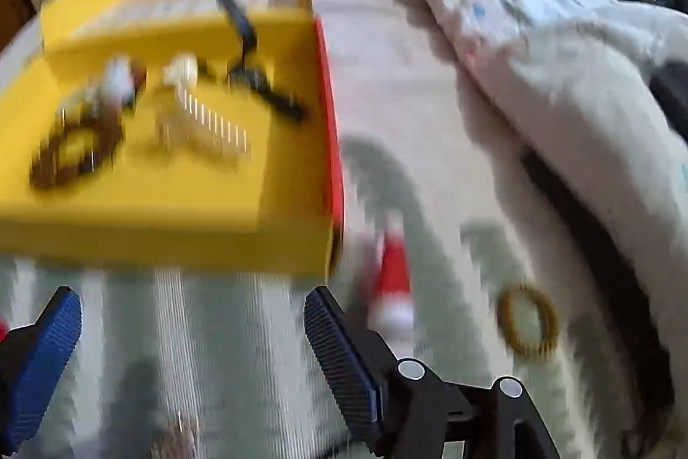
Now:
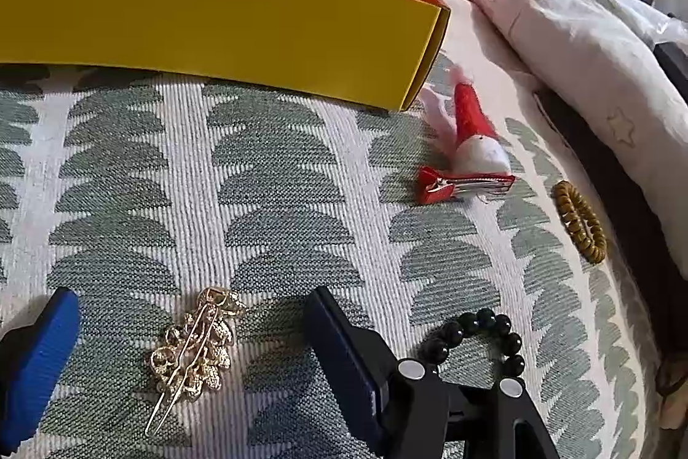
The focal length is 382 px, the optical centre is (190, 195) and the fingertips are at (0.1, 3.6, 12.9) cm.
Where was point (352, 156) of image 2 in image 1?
[282, 329]
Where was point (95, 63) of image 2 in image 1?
[110, 267]
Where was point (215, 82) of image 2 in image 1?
[191, 273]
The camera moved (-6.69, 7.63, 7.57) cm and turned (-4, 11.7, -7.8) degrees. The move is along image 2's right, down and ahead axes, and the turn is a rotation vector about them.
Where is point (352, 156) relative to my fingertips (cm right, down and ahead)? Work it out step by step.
Same point in image 1: (282, 329)
Lens distortion: small
Corrected for the turn = (282, 329) rotated by (4, -11.7, 7.8) degrees = (185, 303)
Disparity in x = 185 − 352 = -167 px
Pixels from centre = 185 − 190 = -5 px
Depth = (focal length × move right − pixels from centre × move ahead) ÷ disparity = (382 × (-6.69) − (-5) × 7.57) ÷ (-167) = (-2555.58 − (-37.85)) ÷ (-167) = -2517.73 ÷ (-167) = 15.1 cm
Right of the camera ≈ 6.9 cm
Down from the camera ≈ -1.6 cm
Offset = (right, down, depth) − fingertips = (6.9, -1.6, 15.1) − (0.1, 3.6, 12.9) = (6.8, -5.2, 2.2) cm
Between the fingers? no
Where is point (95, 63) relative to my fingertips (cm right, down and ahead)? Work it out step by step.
Same point in image 1: (110, 267)
Lens distortion: small
Corrected for the turn = (110, 267) rotated by (4, -11.7, 7.8) degrees = (17, 226)
Disparity in y = 226 − 63 = 163 px
Pixels from centre = 226 − 195 = 31 px
Depth = (focal length × move down − pixels from centre × move ahead) ÷ disparity = (382 × 7.63 − 31 × 7.57) ÷ 163 = (2914.66 − 234.67) ÷ 163 = 2679.99 ÷ 163 = 16.4 cm
Right of the camera ≈ -4.3 cm
Down from the camera ≈ -6.0 cm
Offset = (right, down, depth) − fingertips = (-4.3, -6.0, 16.4) − (0.1, 3.6, 12.9) = (-4.4, -9.6, 3.5) cm
Between the fingers? no
